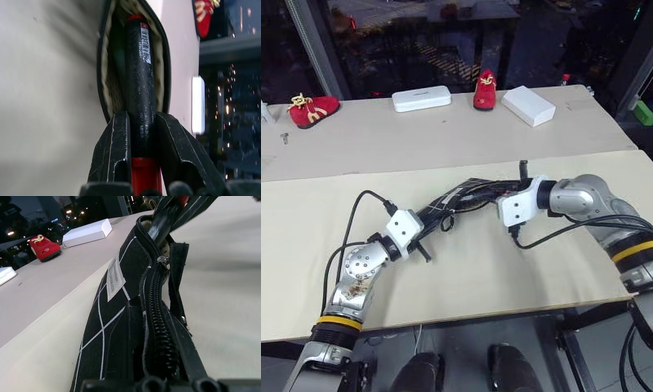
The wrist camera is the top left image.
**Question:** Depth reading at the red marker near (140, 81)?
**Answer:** 0.099 meters

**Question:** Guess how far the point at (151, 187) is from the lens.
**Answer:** 0.078 meters

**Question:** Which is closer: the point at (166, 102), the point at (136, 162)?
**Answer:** the point at (136, 162)

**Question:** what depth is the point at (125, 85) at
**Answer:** 0.105 meters

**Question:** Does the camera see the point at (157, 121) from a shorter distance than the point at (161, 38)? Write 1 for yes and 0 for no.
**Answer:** 1

